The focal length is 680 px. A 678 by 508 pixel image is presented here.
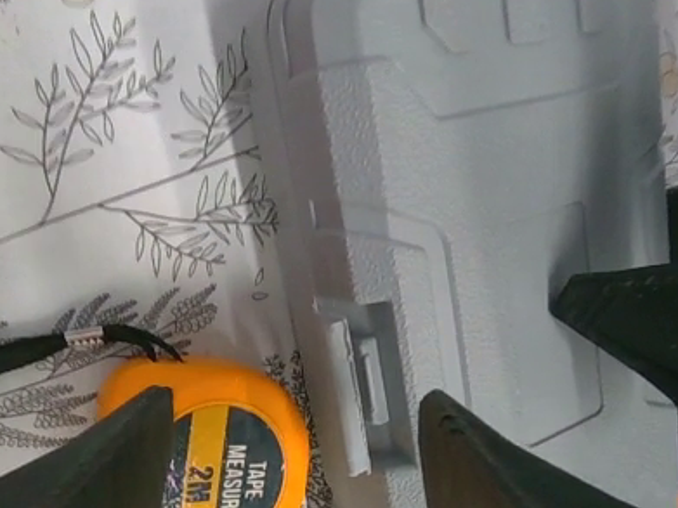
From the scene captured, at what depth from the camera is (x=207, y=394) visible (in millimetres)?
166

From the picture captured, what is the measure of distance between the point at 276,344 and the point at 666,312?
0.104m

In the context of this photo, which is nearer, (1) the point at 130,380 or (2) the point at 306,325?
(1) the point at 130,380

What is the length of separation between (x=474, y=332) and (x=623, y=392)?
0.066 metres

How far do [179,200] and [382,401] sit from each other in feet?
0.246

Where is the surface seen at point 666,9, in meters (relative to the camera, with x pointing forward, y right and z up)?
(0.277, 0.128, 0.095)

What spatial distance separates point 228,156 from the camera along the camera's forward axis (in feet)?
0.612

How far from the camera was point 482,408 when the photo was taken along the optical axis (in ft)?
0.576

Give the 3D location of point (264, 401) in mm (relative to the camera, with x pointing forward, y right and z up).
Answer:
(175, -20, -39)

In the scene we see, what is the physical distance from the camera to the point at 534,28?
0.181 metres

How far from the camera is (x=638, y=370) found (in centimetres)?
17.8

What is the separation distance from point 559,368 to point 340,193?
0.083 meters

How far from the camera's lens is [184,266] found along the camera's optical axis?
0.596 feet

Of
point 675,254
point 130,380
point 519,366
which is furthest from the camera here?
point 675,254

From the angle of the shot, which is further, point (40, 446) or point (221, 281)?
point (221, 281)

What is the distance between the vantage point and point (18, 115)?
0.159 metres

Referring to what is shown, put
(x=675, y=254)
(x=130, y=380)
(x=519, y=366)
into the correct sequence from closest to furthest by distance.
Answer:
(x=130, y=380)
(x=519, y=366)
(x=675, y=254)

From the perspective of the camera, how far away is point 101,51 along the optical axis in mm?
168

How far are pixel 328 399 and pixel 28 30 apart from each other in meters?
0.116

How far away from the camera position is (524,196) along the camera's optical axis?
179 mm

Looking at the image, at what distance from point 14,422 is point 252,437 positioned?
0.196ft

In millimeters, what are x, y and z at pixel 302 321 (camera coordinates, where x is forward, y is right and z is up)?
(192, -10, -19)
